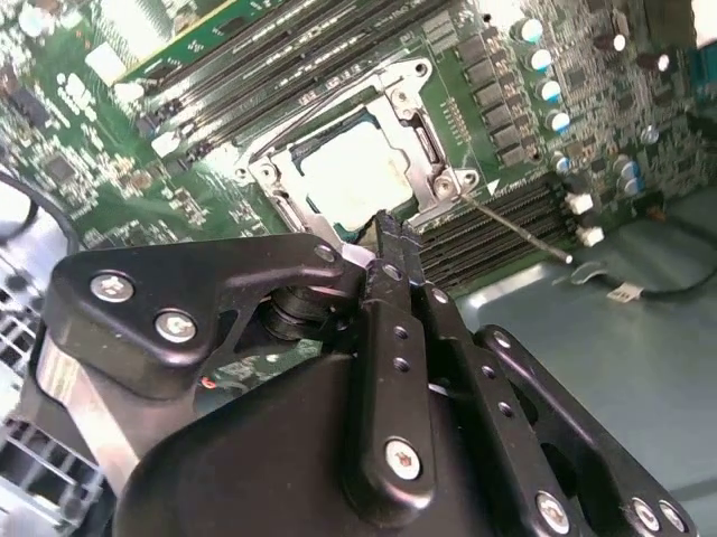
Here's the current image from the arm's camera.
Prompt: For this image, determine the depth of the surface at (261, 424). (in cm)
Response: 6 centimeters

Prompt: How much more distant than the surface at (249, 340) is the lever near (510, 224) in cm?
Response: 12 centimeters

Prompt: How much farther into the scene does the cpu cover near (418, 118) lie than the surface at (445, 436) in cm?
Response: 12 centimeters

Prompt: Find the depth of the surface at (175, 191). (in cm)
Response: 22 centimeters

